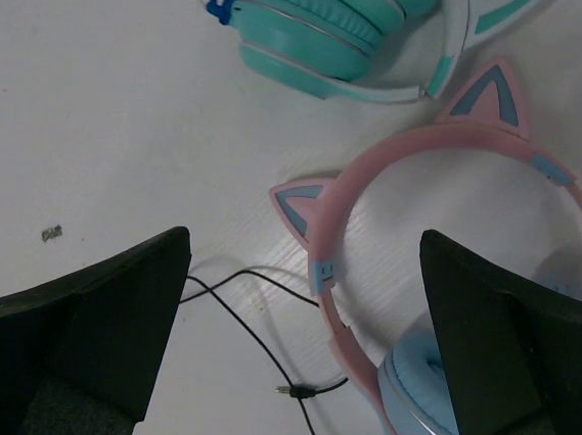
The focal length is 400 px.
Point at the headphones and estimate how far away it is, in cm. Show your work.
Location: (313, 27)
Opposite edges: (222, 23), (510, 23)
Span in pixels = 510 - 222 = 288 px
Real span: about 16.5 cm
Depth = focal length * real span / span in pixels = 400 * 16.5 / 288 = 22.9 cm
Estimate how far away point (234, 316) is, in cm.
32.4
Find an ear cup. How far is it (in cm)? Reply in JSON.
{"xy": [283, 15], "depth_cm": 21.4}
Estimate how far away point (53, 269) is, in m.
0.384
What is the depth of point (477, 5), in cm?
21.8
